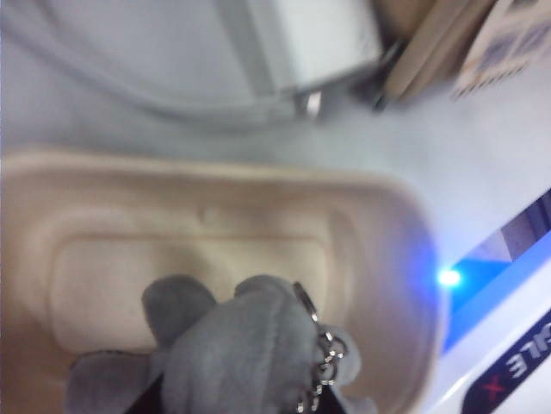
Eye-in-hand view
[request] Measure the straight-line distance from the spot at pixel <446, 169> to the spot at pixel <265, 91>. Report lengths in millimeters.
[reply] 114 mm
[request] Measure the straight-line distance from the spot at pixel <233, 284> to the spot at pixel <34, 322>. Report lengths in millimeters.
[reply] 81 mm
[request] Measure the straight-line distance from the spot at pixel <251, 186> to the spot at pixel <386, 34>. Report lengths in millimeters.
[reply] 92 mm
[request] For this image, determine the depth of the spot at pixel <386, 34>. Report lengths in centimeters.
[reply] 17.2 cm
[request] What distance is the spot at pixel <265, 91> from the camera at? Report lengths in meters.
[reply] 0.185 m
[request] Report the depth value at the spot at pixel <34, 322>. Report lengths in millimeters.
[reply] 155 mm
